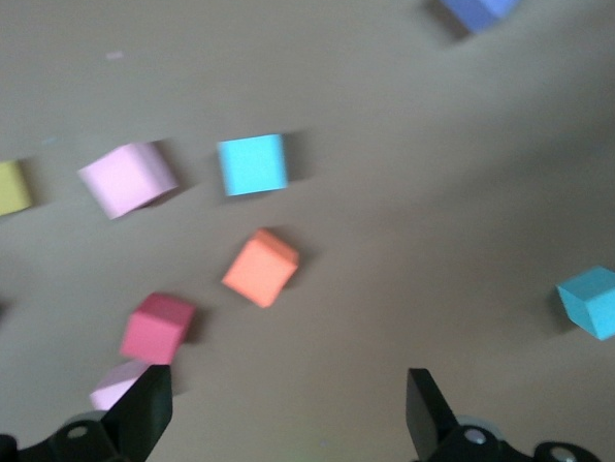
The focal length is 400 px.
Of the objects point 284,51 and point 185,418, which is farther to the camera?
point 185,418

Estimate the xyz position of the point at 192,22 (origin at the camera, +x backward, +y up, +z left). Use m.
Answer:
(-0.462, 0.239, 0.132)

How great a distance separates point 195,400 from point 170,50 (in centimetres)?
46.4

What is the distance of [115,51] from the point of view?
1.535 ft

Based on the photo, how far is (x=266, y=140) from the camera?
43.1 centimetres

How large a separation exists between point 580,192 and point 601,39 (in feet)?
0.595

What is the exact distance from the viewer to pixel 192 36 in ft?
1.526

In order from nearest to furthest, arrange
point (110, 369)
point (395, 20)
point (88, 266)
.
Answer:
point (395, 20), point (88, 266), point (110, 369)

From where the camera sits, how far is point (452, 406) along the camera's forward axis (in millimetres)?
574

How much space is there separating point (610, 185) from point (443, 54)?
10.91 inches

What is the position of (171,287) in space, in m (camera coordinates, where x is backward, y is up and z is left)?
(-0.533, -0.076, 0.180)

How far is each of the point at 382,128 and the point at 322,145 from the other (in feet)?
0.249

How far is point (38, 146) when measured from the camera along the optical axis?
0.492m

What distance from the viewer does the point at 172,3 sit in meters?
0.457

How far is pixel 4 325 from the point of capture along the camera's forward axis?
54.4 cm

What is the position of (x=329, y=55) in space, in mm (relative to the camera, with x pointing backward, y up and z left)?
(-470, 206, -26)

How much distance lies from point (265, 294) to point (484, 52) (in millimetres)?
386

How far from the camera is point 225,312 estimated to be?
0.542 m

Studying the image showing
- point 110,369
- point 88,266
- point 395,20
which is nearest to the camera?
point 395,20

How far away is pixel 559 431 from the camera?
1.915 ft

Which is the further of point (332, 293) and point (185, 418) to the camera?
point (185, 418)

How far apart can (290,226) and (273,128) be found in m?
0.123

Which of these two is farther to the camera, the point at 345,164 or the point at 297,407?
the point at 297,407
